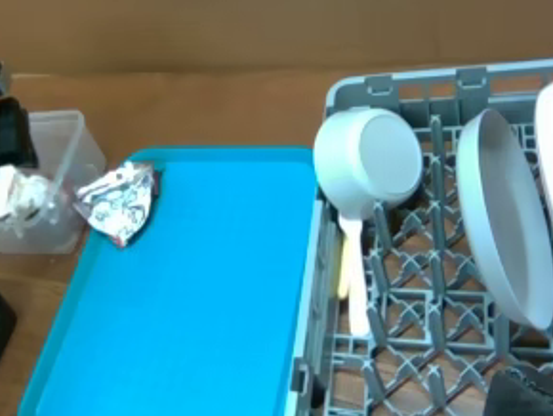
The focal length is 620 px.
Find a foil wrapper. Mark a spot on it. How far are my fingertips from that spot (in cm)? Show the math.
Where the fingertips would meet: at (193, 396), depth ≈ 9.5 cm
Foil wrapper: at (113, 201), depth ≈ 80.8 cm
Ahead = object depth - fingertip depth = 80.8 - 9.5 = 71.3 cm
Right of the fingertips ≈ -10.5 cm
Down from the fingertips ≈ 0.7 cm
Distance = √(ahead² + right² + down²) = √(71.3² + (-10.5)² + 0.7²) = 72.1 cm
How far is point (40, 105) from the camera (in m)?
1.066
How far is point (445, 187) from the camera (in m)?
0.665
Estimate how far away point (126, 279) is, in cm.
76.9
